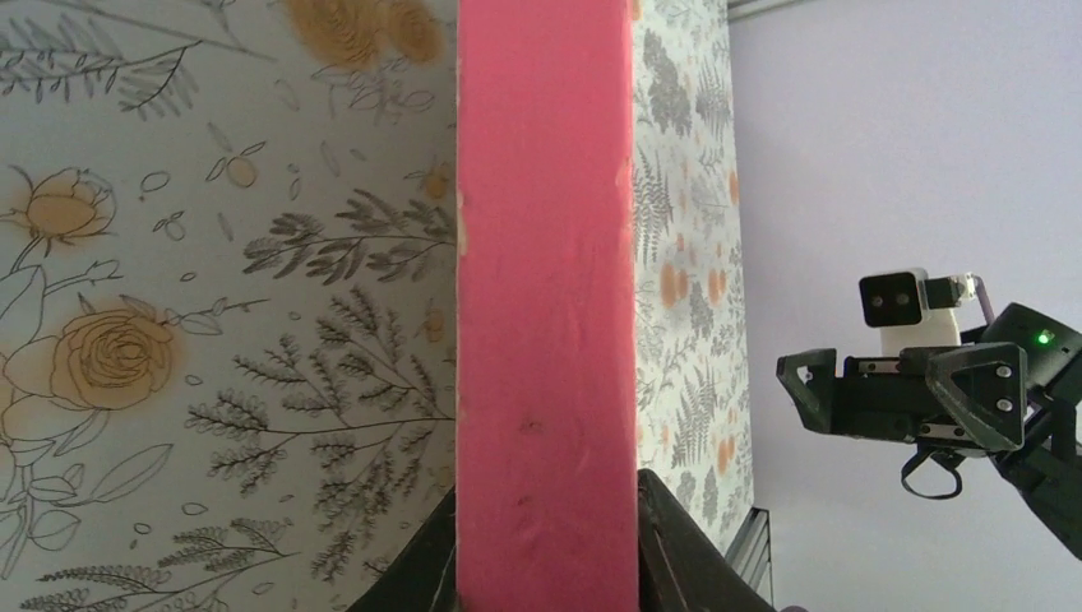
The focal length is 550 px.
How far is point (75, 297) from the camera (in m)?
0.137
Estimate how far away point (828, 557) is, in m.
0.781
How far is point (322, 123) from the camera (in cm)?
19.9
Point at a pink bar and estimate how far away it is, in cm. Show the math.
Location: (546, 306)
Edge pixels: (458, 307), (632, 304)
Span in pixels = √((632 − 458)² + (307 − 304)²) = 174 px
True span ≈ 2.2 cm
Depth = focal length × true span ÷ span in pixels = 550 × 2.2 ÷ 174 = 7.0 cm
